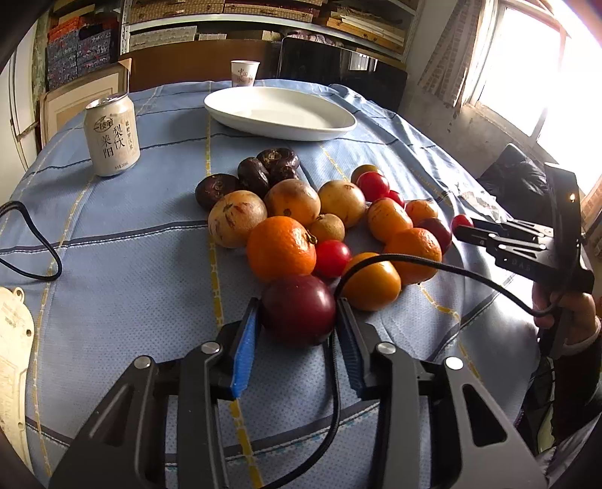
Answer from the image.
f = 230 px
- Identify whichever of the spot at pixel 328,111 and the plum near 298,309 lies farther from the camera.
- the spot at pixel 328,111
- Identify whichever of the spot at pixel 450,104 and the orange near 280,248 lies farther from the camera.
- the spot at pixel 450,104
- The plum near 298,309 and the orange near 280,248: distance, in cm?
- 3.7 centimetres
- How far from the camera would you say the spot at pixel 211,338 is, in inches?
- 4.7 inches
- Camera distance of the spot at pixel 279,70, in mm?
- 1031 millimetres
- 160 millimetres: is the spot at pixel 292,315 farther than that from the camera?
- no
